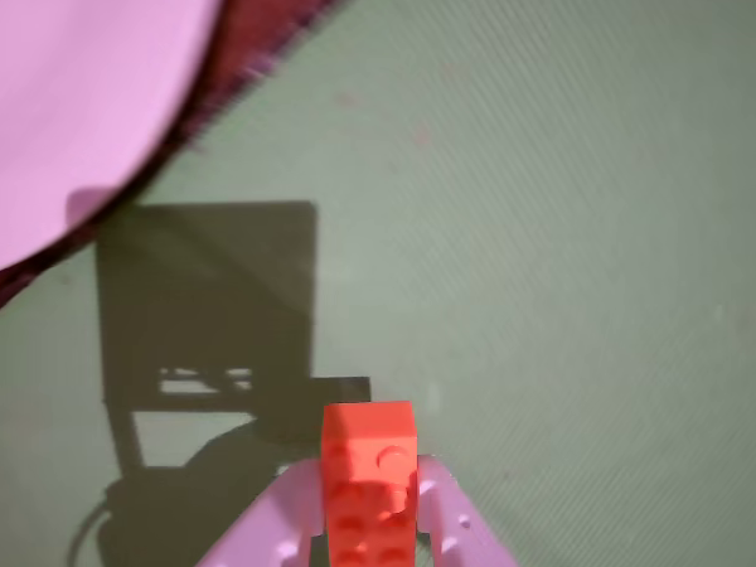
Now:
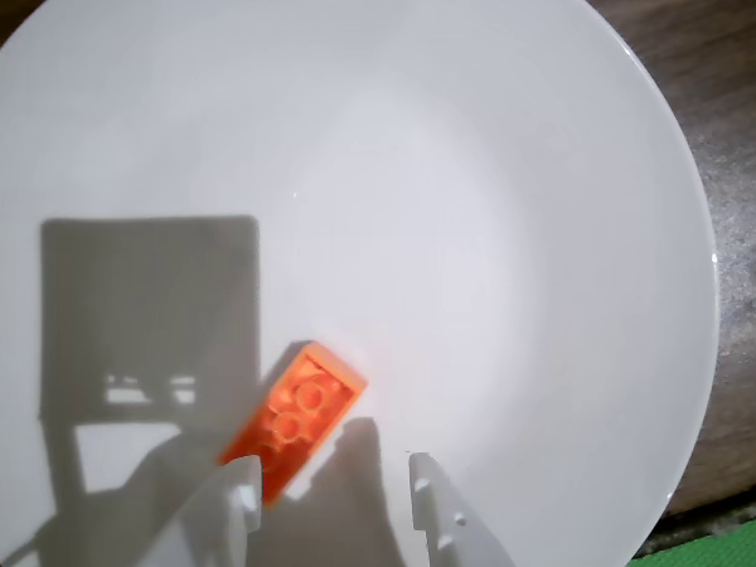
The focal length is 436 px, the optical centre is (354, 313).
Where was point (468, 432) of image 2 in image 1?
[162, 30]
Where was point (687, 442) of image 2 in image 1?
out of view
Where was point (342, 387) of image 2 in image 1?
moved
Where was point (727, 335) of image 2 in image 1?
out of view
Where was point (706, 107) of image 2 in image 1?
out of view
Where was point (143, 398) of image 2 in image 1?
moved
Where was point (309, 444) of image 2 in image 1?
moved
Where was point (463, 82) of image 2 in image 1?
out of view
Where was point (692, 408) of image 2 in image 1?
out of view
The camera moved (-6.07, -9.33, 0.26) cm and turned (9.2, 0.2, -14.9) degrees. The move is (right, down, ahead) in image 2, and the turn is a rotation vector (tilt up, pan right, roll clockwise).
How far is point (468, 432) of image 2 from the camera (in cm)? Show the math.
Match in image 1: (162, 30)
Lens distortion: small
Without the rotation = (162, 30) rotated by (-9.2, -0.2, 14.9) degrees = (241, 85)
Parallax in y = 85 - 432 = -347 px
Pixels from centre = 85 - 313 = -228 px
Depth = (focal length * move down - pixels from centre * move ahead) / parallax = (436 * (-9.33) - (-228) * 0.26) / (-347) = (-4067.88 - (-59.28)) / (-347) = -4008.6 / (-347) = 11.6 cm
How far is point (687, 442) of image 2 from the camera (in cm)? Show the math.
Match in image 1: out of view, so can't triangulate
Depth ≈ 9.7 cm
